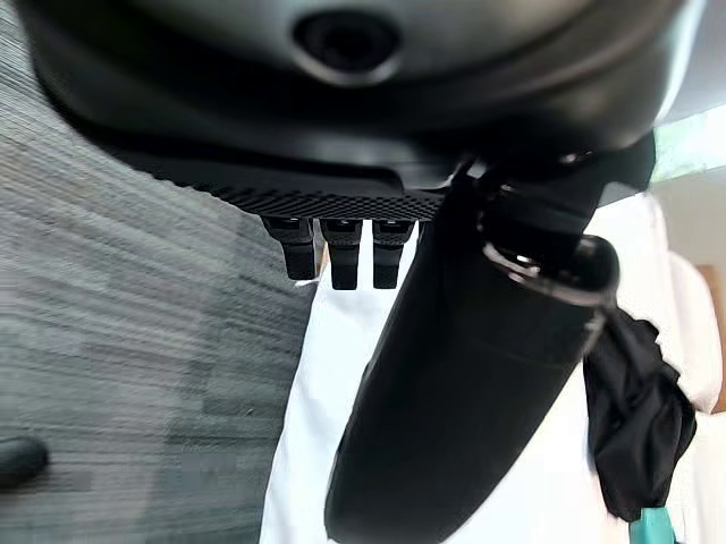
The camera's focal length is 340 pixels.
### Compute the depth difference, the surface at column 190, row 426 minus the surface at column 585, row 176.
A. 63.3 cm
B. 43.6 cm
A

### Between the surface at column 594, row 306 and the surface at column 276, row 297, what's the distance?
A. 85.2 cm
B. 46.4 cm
A

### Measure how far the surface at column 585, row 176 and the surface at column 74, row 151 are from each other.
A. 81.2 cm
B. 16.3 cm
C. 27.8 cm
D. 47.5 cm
A

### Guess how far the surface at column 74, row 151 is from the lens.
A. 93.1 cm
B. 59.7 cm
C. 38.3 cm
B

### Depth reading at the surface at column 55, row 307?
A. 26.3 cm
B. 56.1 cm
B

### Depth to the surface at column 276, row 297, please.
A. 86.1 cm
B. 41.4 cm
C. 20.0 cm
A

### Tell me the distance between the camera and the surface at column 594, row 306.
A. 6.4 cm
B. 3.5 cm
A

